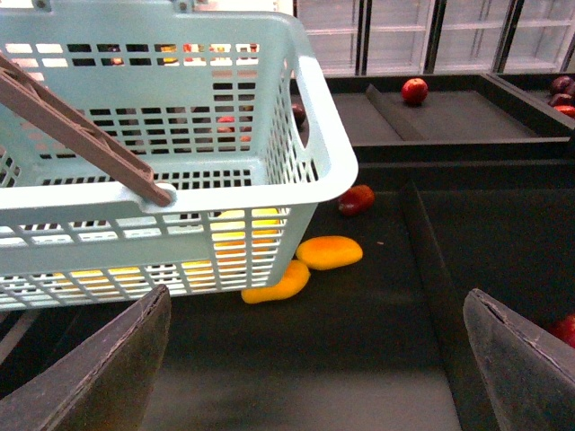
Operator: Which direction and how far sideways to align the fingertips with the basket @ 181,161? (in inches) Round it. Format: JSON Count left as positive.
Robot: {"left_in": 6}
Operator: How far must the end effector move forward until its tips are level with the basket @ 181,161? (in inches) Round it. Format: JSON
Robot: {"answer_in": 15}
